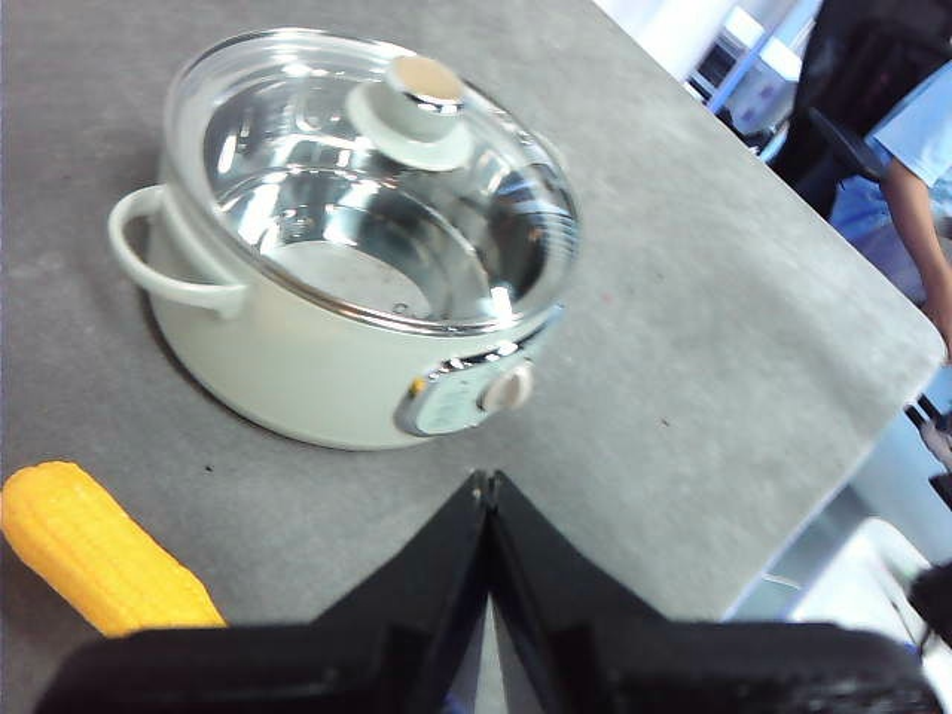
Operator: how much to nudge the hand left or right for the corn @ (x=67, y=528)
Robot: left: 186 mm
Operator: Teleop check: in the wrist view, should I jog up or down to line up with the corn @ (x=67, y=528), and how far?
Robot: down: 105 mm
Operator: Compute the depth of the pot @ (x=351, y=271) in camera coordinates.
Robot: 491 mm
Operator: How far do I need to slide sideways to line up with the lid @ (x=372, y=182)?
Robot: left: 79 mm
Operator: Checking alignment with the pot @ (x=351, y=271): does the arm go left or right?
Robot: left
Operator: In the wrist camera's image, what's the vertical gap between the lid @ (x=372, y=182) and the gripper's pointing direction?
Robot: up: 22 mm
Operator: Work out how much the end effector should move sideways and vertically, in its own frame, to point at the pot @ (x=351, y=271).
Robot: left: 99 mm / down: 41 mm
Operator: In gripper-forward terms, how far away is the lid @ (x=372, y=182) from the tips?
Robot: 364 mm
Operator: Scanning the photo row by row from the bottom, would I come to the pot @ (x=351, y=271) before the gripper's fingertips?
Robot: no
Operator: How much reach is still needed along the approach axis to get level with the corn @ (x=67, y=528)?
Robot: 141 mm
